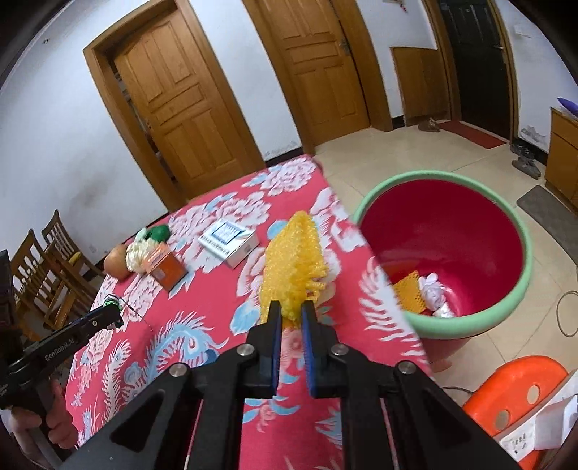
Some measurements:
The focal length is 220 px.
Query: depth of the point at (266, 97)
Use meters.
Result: The point at (266, 97) sits about 1.442 m away.
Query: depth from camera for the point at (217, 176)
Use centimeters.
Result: Estimated at 200.9 cm.
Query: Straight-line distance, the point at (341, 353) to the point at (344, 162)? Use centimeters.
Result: The distance is about 173.7 cm.
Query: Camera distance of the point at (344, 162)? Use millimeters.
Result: Looks like 1596 mm.
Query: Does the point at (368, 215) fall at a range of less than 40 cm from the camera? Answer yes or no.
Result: yes
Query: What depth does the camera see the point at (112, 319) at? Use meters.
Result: Its depth is about 0.159 m.
